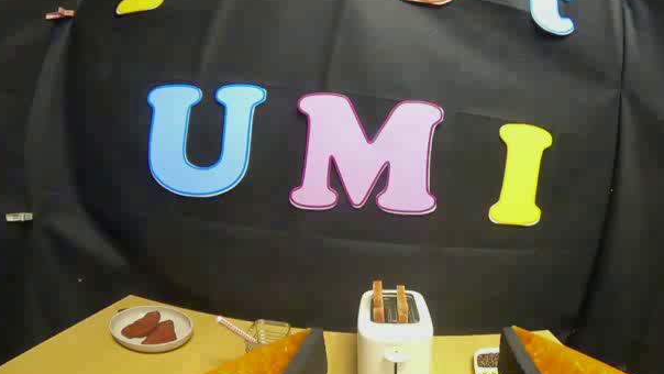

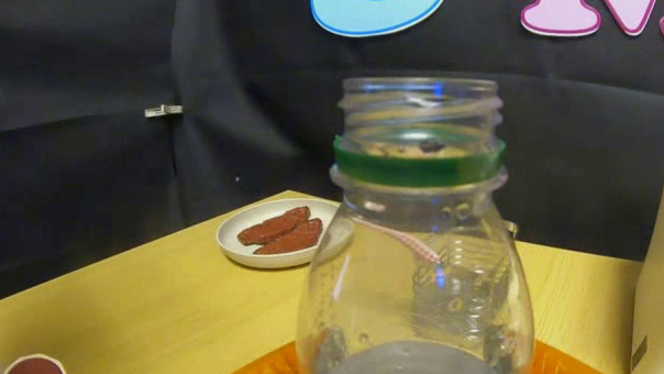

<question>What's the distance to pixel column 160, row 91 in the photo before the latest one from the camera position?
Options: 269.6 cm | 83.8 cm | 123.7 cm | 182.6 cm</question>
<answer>83.8 cm</answer>
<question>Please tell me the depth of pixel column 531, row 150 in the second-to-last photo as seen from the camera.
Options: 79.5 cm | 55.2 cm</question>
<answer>79.5 cm</answer>
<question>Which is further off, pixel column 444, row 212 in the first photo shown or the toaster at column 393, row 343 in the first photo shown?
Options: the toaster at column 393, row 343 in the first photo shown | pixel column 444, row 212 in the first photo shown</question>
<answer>pixel column 444, row 212 in the first photo shown</answer>
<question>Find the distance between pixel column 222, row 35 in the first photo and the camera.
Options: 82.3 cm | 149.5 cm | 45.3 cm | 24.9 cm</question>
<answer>82.3 cm</answer>
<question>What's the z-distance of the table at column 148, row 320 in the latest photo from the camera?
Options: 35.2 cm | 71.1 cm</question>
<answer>35.2 cm</answer>
